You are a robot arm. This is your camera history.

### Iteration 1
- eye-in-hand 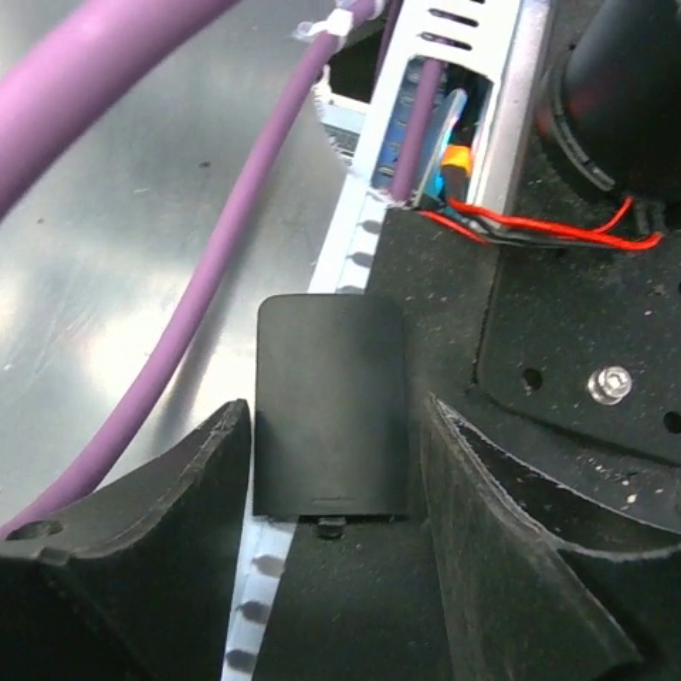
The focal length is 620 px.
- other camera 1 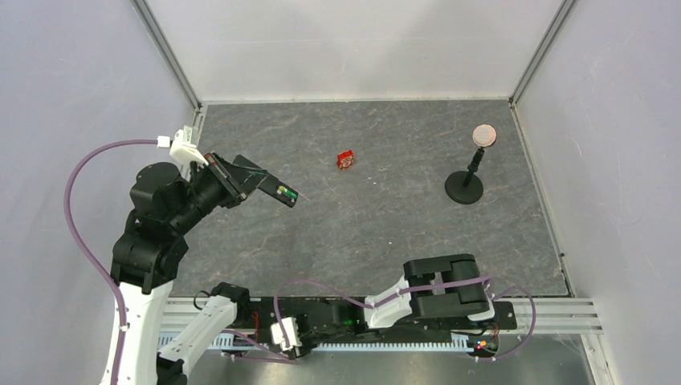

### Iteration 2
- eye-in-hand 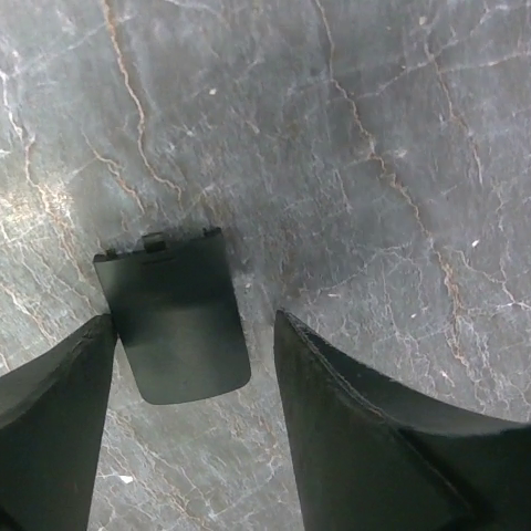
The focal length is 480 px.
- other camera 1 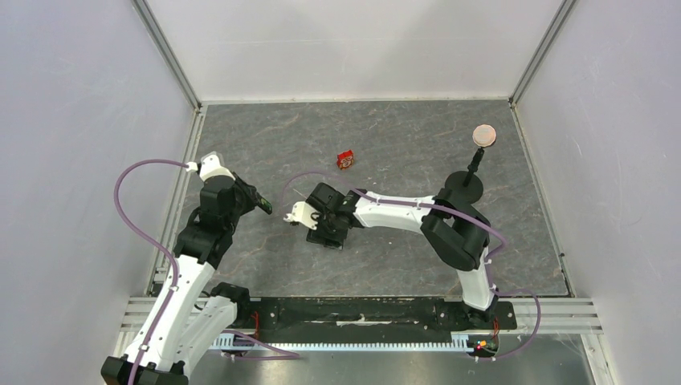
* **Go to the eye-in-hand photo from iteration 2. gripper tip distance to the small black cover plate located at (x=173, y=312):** 0.4 inches.
